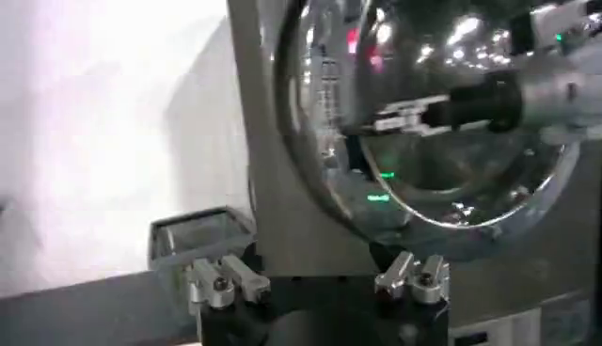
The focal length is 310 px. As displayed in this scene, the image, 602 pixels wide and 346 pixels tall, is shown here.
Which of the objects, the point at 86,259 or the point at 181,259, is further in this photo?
the point at 86,259

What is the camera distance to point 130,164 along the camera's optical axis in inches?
41.44

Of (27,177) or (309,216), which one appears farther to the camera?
(27,177)

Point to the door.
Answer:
[442,141]

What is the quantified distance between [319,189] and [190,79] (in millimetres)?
781

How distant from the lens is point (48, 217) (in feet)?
3.310

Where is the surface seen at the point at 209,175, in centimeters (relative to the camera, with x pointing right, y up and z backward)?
(-33.8, -0.8, -114.5)

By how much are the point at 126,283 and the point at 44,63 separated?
0.748 meters

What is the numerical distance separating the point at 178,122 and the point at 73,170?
36.2 centimetres

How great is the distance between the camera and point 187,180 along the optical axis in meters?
1.125

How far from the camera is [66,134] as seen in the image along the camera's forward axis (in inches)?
38.46

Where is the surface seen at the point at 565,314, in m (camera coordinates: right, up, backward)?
(0.505, -0.270, -0.590)

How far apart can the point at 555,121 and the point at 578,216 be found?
41.6cm

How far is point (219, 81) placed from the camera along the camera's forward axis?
1095 millimetres

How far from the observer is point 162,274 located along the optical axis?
2.545ft

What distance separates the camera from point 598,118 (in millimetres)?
287

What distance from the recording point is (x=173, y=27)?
39.92 inches

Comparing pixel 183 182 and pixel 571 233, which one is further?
pixel 183 182
